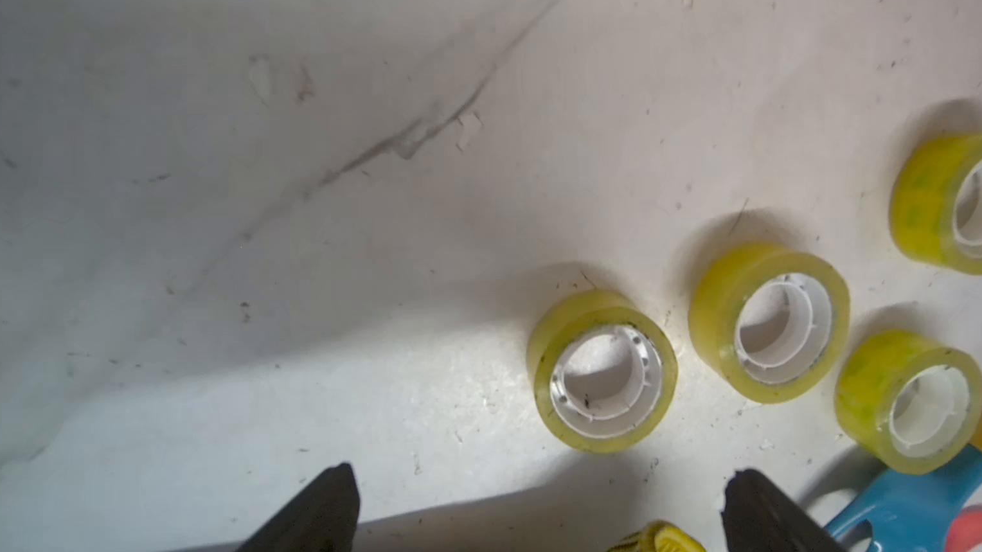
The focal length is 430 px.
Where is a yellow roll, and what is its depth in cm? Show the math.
Pixel: (940, 193)
Endpoints: (971, 135), (971, 274)
Span in pixels = 274 − 135 = 139 px
Physical span ≈ 4.5 cm
Depth = focal length × physical span / span in pixels = 430 × 4.5 / 139 = 13.9 cm
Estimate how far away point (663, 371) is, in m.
0.14
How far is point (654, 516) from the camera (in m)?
0.17
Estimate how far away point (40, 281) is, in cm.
11.6
